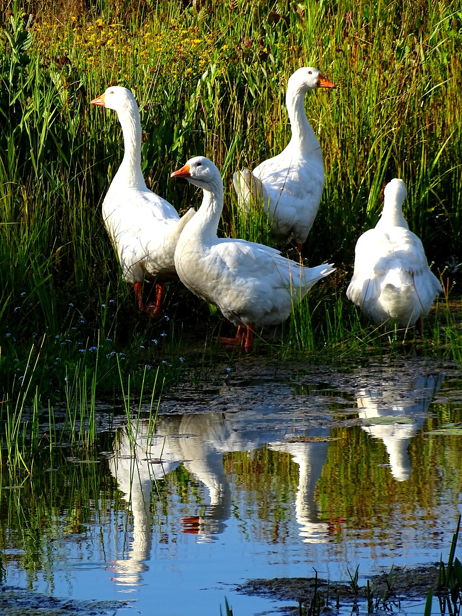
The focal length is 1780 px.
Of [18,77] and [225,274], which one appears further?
[18,77]

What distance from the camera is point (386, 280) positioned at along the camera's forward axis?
1180 cm

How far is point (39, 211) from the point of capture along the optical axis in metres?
13.1

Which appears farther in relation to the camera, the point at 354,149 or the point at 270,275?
the point at 354,149

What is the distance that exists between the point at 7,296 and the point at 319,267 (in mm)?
2216

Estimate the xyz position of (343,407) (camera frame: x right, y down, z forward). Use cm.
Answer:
(59, 52, 937)

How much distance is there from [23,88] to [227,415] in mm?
6556

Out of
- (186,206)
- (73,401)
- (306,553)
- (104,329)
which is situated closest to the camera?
(306,553)

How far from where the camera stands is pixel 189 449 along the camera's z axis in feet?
26.3

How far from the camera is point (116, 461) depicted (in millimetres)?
7777

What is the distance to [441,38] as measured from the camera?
18.0m

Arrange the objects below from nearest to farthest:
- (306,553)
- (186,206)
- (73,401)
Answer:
1. (306,553)
2. (73,401)
3. (186,206)

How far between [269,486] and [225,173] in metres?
8.14

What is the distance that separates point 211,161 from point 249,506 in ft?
21.1

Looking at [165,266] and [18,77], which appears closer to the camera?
[165,266]

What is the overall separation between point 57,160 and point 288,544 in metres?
8.96

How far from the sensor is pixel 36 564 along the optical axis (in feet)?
18.6

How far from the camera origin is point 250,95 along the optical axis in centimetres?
1802

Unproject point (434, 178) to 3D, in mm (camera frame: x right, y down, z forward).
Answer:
(1825, -1162, 15961)

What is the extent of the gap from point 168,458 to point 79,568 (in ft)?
7.10

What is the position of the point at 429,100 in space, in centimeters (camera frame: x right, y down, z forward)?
(184, -192, 1644)

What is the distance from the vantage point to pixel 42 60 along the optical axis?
1637 centimetres

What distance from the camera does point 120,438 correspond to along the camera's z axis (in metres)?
8.48
